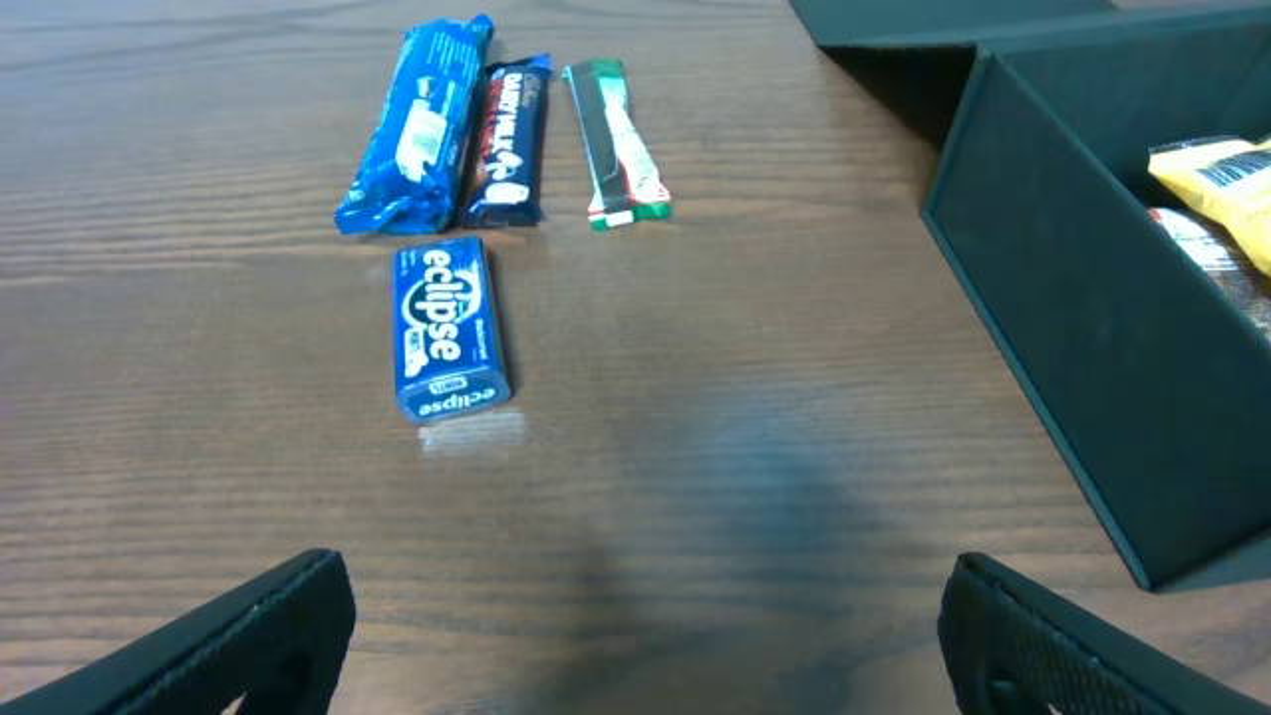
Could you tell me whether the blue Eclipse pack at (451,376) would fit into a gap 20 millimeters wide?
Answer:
No.
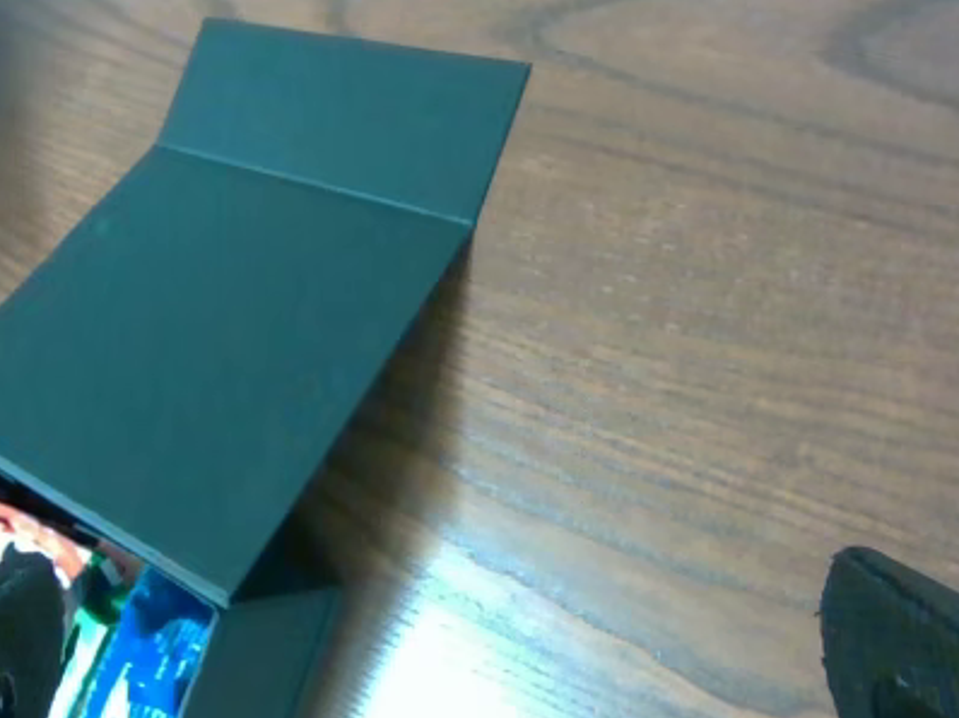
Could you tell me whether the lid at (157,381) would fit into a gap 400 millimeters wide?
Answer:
Yes.
